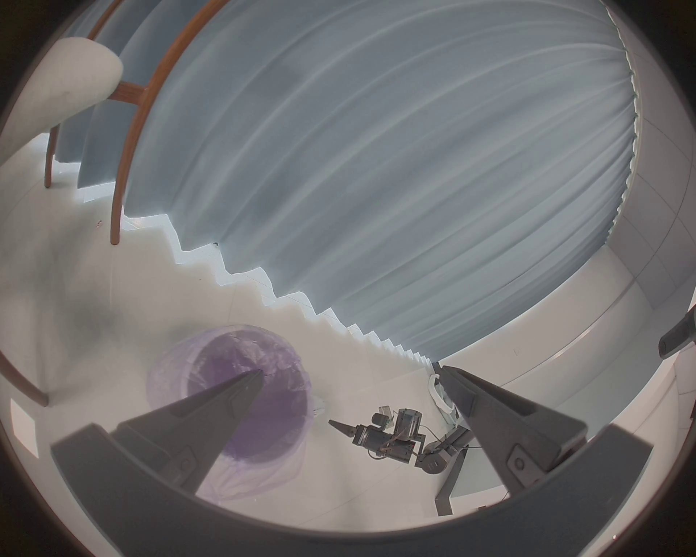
Report the depth value at the spot at pixel column 218, row 227.

approx. 49.6 cm

Report the depth value at the spot at pixel column 400, row 261.

approx. 68.3 cm

Report the depth value at the spot at pixel column 385, row 382.

approx. 102.4 cm

Report the depth value at the spot at pixel column 421, row 283.

approx. 80.9 cm

